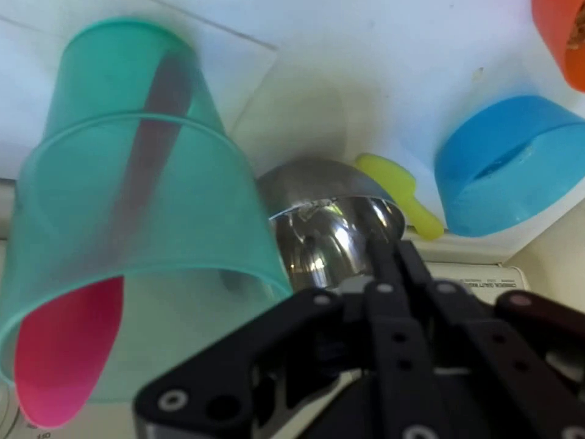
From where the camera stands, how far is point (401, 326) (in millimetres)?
101

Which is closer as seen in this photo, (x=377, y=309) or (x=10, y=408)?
(x=377, y=309)

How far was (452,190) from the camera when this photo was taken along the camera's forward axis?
0.311 metres

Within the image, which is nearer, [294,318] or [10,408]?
[294,318]

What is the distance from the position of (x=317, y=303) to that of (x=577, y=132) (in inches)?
10.71

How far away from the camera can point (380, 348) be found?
9.2 cm

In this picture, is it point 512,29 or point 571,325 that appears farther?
point 512,29

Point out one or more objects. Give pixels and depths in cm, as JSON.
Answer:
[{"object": "yellow-green utensil", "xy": [400, 185], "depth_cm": 35.4}, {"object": "pink spoon", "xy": [66, 353], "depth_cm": 14.6}, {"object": "translucent green cup", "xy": [150, 164], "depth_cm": 13.6}, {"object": "steel bowl", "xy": [315, 179], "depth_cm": 25.8}]

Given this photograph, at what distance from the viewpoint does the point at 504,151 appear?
27.9 cm

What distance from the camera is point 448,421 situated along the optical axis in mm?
71

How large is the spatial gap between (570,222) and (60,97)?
58.2cm

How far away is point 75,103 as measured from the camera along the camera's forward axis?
15.9cm

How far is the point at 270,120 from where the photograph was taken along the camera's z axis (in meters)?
0.264

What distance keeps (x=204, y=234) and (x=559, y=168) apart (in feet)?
1.032

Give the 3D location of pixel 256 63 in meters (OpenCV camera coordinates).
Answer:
(-0.018, -0.081, 0.232)

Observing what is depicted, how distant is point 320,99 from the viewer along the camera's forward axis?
10.31 inches

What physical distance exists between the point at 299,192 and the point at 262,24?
3.44 inches

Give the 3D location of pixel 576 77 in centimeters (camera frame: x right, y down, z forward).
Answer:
(16.1, -8.0, 24.9)
